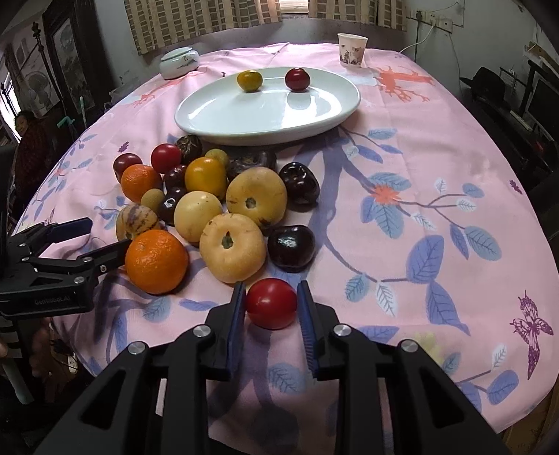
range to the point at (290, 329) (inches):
4.5
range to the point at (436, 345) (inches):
3.7
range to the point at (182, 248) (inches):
5.7
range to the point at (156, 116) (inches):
13.7
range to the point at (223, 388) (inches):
3.4
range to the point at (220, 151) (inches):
8.3
